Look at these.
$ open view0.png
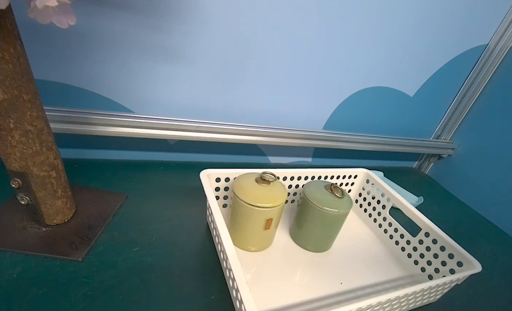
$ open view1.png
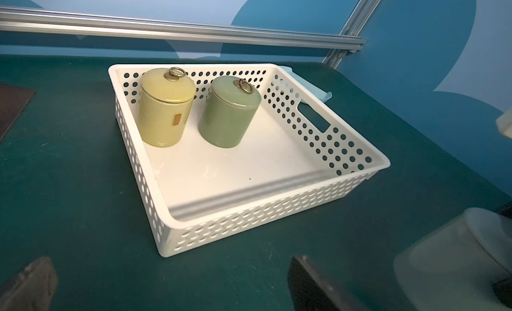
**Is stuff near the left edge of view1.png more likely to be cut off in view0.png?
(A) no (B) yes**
A

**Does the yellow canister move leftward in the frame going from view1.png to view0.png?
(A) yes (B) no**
B

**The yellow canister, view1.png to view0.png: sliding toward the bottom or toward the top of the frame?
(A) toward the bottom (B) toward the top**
A

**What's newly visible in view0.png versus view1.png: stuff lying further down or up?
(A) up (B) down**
A

